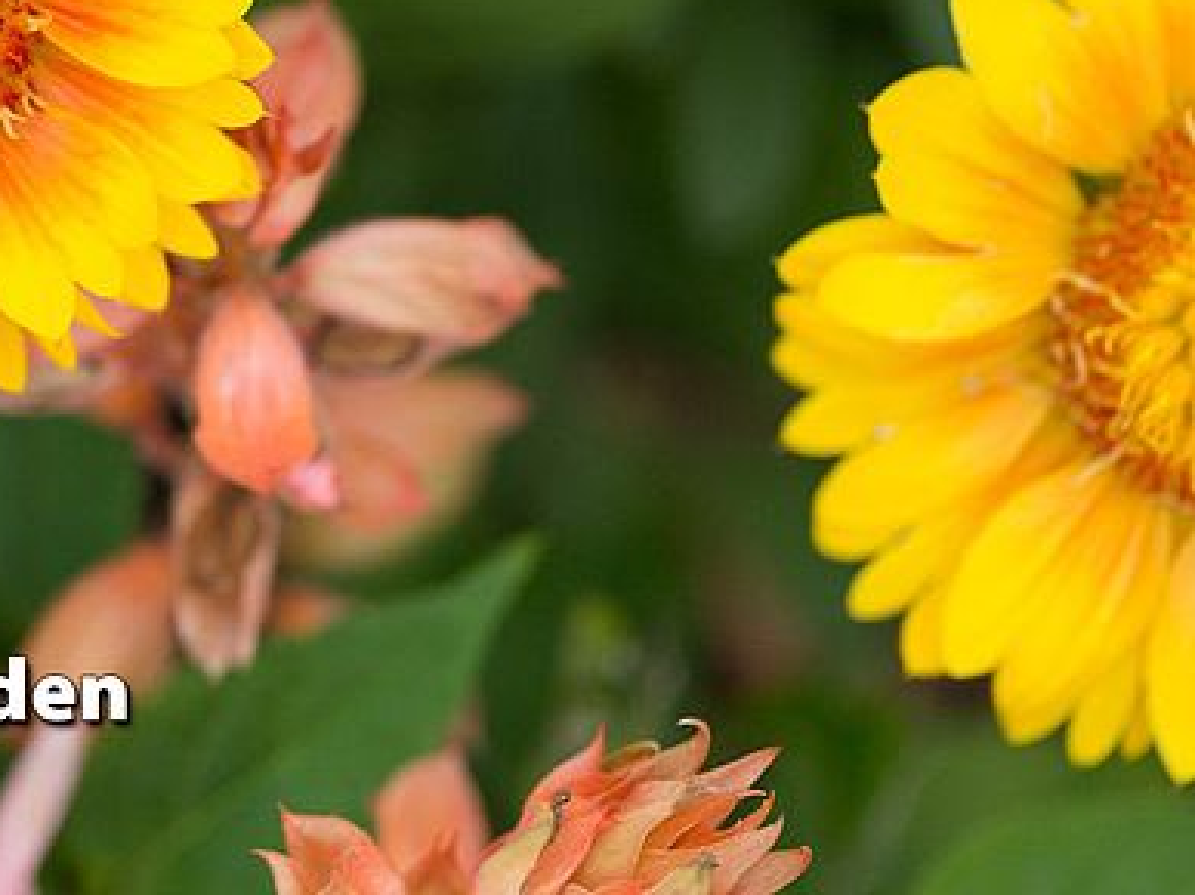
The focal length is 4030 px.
The pink flower bud at (x=424, y=279) is roughly 0.008 metres across.
The overall length of the pink flower bud at (x=424, y=279) works out to 0.020 metres.
